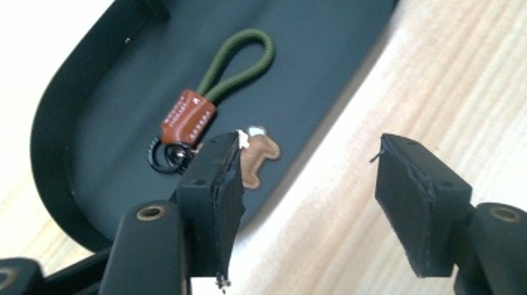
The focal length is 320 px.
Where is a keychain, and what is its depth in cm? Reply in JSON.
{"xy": [193, 109], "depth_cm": 21.7}
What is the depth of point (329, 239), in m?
0.211
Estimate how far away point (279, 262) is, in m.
0.210
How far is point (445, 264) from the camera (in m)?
0.083
